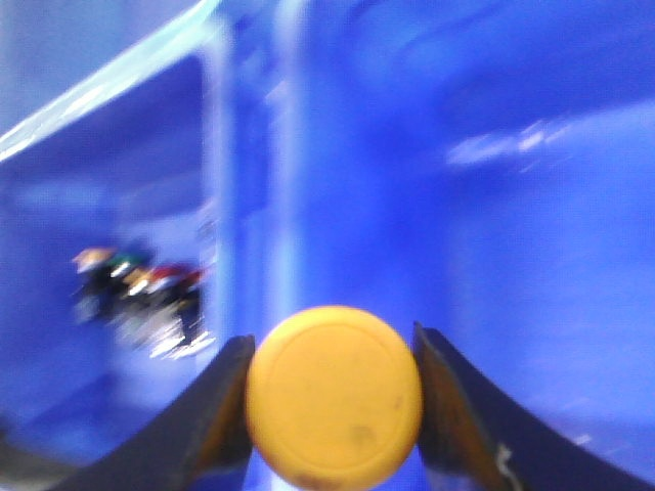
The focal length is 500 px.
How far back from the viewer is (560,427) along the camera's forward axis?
0.980 ft

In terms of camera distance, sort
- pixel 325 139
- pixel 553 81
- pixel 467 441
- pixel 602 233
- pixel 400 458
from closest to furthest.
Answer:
pixel 467 441 < pixel 400 458 < pixel 325 139 < pixel 602 233 < pixel 553 81

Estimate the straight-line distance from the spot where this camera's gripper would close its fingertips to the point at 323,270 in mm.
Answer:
136

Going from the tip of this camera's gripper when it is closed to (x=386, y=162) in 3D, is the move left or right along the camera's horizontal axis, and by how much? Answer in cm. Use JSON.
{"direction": "right", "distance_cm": 3.4}

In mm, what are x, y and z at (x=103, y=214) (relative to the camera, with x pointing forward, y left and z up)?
(647, 281, 25)

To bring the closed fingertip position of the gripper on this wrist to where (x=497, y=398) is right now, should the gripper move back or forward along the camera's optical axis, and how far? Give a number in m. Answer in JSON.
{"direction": "back", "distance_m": 0.033}

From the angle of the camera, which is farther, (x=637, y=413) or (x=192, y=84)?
(x=192, y=84)

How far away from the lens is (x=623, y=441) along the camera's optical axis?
0.278 meters

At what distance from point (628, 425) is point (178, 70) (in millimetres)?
335

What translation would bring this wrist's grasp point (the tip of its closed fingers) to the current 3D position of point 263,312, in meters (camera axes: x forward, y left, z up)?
(0.166, 0.037, -0.012)

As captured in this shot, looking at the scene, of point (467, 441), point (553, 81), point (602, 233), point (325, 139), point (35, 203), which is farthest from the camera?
point (35, 203)

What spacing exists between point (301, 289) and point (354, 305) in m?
0.041

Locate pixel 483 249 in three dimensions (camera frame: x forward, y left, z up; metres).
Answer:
(0.338, -0.106, -0.010)

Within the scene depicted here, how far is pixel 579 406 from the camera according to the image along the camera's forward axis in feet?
0.964

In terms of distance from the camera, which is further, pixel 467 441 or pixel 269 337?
pixel 269 337

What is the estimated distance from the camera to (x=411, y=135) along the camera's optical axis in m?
0.330

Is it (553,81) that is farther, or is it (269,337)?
(553,81)

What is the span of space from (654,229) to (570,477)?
26.8cm

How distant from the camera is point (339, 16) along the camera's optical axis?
0.863 ft

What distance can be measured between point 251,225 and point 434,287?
130 millimetres

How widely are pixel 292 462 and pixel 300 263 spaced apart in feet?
0.482

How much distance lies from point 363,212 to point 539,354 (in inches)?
5.59

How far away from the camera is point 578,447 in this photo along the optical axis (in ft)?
0.229

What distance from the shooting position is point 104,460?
70 millimetres

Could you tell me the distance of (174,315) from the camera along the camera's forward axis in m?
0.510

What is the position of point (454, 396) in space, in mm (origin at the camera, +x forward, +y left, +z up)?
(85, -22, -27)

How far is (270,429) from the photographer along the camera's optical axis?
0.318 ft
